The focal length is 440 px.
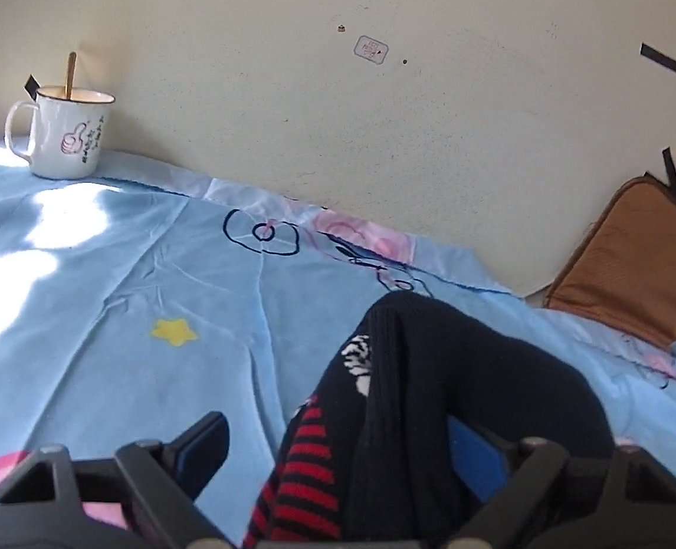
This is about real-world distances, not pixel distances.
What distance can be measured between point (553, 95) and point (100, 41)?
20.78 inches

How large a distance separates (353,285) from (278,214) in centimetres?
12.8

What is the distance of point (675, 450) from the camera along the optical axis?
0.34m

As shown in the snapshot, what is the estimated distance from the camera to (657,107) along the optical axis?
452 mm

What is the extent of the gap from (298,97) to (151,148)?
179 millimetres

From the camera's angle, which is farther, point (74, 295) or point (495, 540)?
point (74, 295)

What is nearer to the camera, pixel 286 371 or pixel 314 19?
pixel 286 371

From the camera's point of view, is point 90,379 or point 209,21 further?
point 209,21

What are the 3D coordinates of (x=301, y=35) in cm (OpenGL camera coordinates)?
(-3.9, 25.6, -41.8)

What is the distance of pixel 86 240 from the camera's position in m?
0.29

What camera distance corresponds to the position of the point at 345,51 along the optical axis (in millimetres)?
430

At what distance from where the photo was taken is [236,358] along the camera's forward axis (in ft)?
0.83

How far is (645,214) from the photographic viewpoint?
507 millimetres

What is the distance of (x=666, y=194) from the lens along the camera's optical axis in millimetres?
497

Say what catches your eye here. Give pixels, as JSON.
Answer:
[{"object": "dark knitted garment", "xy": [446, 401]}]

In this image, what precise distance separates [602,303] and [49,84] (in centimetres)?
80.6

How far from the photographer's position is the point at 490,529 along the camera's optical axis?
60mm

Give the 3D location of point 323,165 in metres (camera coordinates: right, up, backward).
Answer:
(-0.016, 0.124, -0.490)
